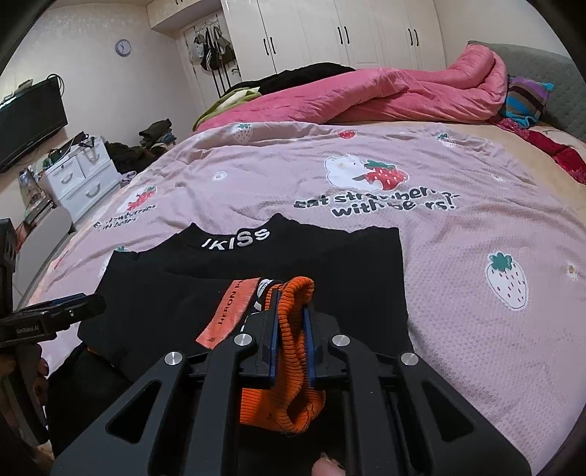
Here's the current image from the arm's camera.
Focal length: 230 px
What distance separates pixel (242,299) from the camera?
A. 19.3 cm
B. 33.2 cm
A.
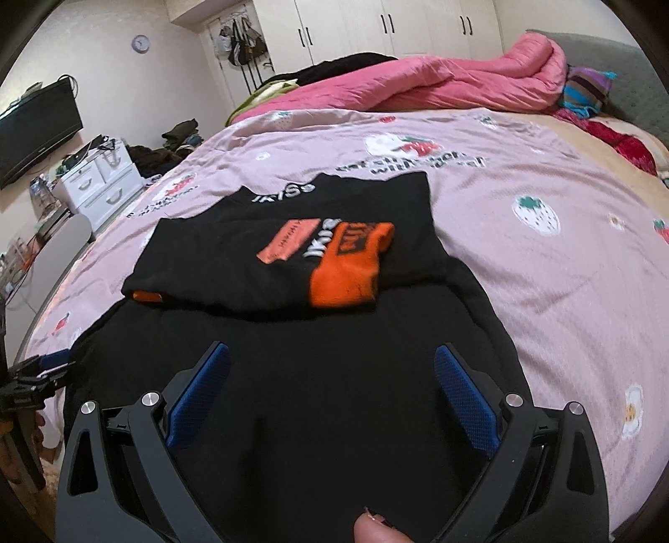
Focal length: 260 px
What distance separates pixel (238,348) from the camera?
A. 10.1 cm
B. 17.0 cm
B.
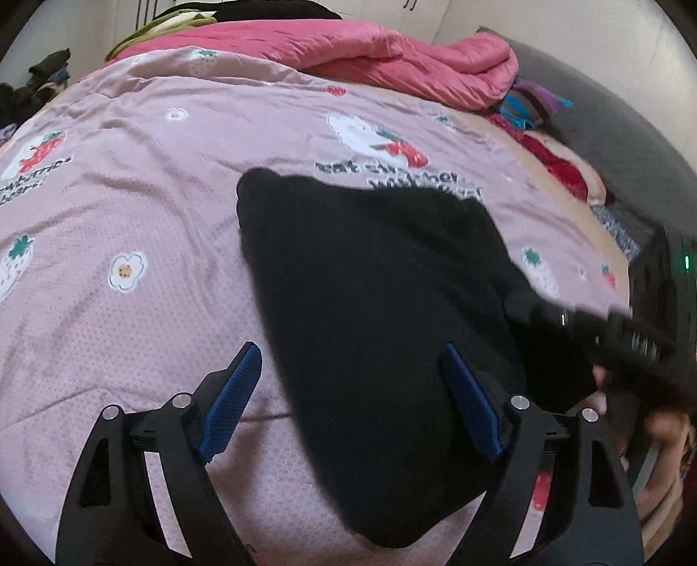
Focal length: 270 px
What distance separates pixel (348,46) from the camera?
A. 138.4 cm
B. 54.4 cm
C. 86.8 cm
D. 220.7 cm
B.
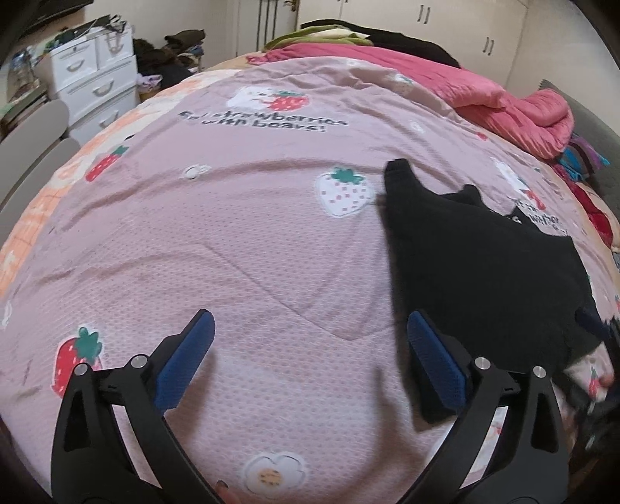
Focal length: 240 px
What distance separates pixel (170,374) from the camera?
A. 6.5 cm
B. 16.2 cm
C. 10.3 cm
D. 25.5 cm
A.
